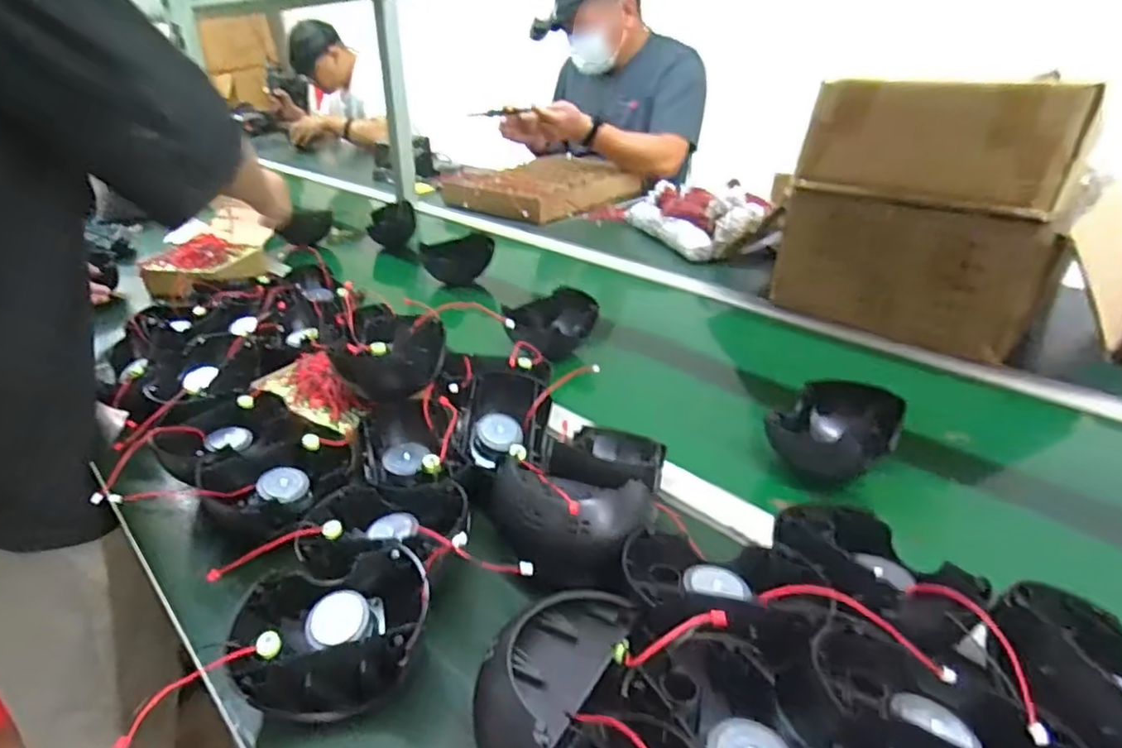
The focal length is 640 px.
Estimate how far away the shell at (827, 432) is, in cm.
60.7
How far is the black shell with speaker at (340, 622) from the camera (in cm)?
44.0
